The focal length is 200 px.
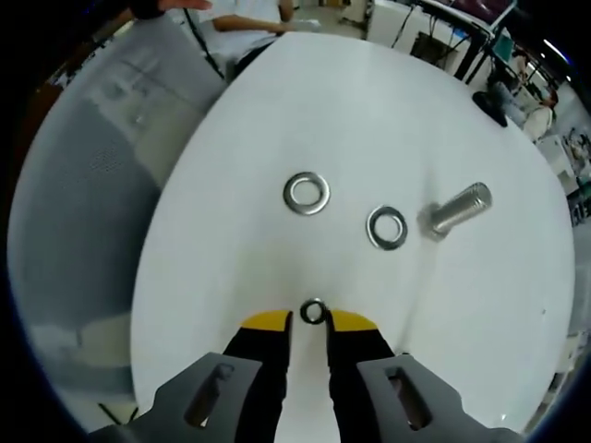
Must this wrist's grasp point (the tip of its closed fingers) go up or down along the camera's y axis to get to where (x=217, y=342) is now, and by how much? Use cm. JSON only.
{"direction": "down", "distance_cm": 2.6}

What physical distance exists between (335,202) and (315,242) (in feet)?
0.114

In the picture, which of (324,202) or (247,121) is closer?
(324,202)

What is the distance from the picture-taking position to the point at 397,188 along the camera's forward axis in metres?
0.152

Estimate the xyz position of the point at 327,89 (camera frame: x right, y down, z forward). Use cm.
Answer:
(3.0, -15.9, 18.8)

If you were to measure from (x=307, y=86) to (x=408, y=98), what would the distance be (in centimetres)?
13.6

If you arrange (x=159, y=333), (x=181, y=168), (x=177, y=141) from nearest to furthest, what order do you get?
(x=159, y=333), (x=181, y=168), (x=177, y=141)

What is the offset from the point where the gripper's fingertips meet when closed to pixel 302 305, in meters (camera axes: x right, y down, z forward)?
(-0.004, -0.007, 0.001)

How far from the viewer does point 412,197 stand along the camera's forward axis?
150mm

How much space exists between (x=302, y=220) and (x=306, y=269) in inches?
1.41

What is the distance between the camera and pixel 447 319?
0.393 ft

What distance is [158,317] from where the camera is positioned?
120 millimetres

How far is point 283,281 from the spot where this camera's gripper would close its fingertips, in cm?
2.9

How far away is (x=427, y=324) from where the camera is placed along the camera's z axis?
4.73 inches

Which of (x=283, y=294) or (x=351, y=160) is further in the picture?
(x=351, y=160)

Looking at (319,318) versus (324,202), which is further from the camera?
(324,202)

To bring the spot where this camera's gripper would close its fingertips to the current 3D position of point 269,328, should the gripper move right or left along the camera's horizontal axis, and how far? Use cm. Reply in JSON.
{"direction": "left", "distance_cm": 2.0}

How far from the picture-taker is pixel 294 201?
147 millimetres

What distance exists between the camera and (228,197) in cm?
14.9

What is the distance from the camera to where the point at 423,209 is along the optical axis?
0.481 feet

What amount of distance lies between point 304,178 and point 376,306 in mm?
113

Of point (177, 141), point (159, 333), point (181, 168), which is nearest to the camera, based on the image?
point (159, 333)

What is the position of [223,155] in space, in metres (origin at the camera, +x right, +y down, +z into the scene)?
(-0.072, -0.064, 0.161)

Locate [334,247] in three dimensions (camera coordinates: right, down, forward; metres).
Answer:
(0.024, 0.016, 0.138)

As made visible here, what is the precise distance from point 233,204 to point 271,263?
0.056 m

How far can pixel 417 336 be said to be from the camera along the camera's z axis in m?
0.118

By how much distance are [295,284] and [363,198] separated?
83 millimetres
